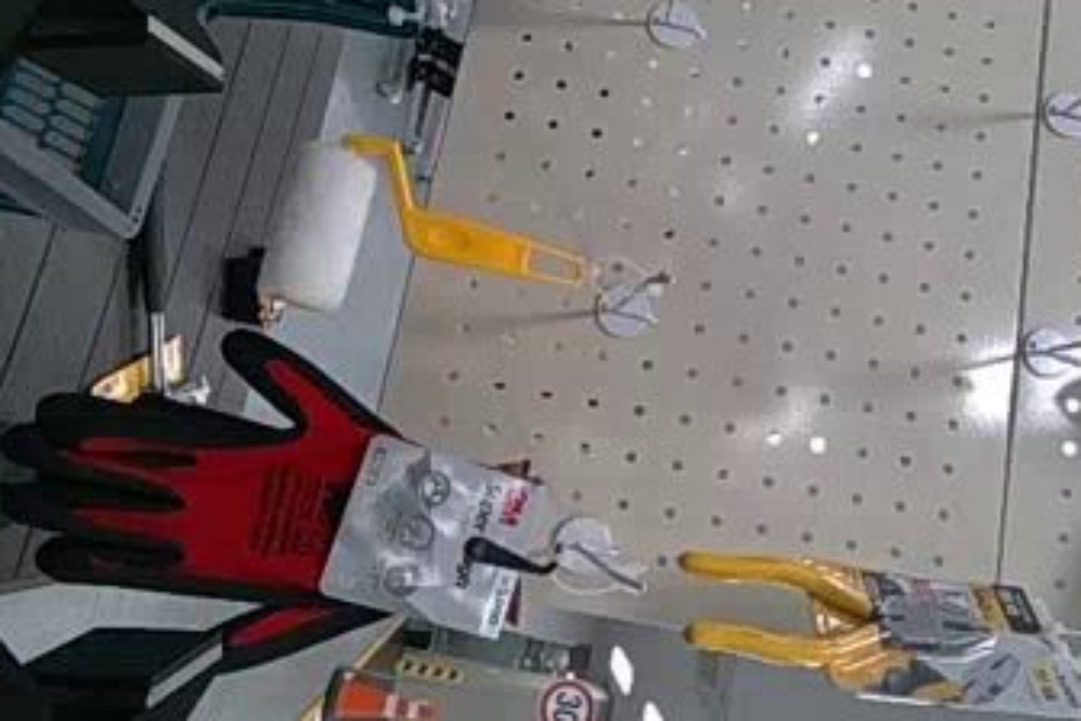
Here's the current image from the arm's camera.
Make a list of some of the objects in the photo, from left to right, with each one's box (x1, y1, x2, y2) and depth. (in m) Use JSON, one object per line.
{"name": "red and black glove", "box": [3, 332, 396, 605], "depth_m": 0.301}
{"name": "white paint roller", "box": [257, 142, 376, 312], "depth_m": 0.338}
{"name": "metal pegboard hook", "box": [595, 258, 672, 338], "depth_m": 0.437}
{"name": "yellow-handled pliers", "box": [679, 550, 991, 702], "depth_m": 0.327}

